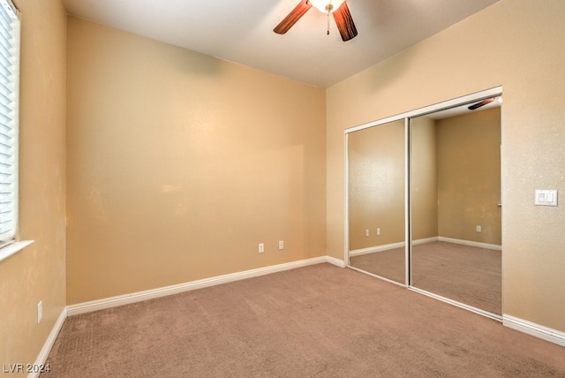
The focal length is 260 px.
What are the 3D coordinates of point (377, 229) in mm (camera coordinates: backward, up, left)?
(-3838, -586, -1384)

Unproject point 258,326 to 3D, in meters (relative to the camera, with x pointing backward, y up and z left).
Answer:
(-2.27, -1.18, 0.21)

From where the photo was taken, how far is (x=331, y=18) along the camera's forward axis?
2508 millimetres

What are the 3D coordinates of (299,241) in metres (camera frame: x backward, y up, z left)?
(-3.92, -0.78, -0.26)

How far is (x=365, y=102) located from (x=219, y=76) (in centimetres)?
194

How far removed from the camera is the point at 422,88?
113 inches

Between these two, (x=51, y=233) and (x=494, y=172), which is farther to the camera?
(x=494, y=172)

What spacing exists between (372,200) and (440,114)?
4.67ft

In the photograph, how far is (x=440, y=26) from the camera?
2592 millimetres

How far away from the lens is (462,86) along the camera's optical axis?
2523mm

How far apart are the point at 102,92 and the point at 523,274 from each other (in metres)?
4.10

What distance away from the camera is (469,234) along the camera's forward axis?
9.61 feet

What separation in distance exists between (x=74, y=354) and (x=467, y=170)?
391 centimetres

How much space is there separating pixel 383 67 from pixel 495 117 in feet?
4.65

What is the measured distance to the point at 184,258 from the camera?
301 centimetres

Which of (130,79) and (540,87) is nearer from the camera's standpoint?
(540,87)

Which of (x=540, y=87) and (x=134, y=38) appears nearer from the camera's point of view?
(x=540, y=87)

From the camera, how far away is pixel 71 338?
208cm

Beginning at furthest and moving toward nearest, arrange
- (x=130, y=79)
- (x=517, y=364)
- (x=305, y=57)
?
(x=305, y=57) > (x=130, y=79) > (x=517, y=364)

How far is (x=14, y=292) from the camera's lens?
1.38m

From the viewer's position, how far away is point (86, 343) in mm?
2023

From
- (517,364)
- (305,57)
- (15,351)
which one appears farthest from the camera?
(305,57)

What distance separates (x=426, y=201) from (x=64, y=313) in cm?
397
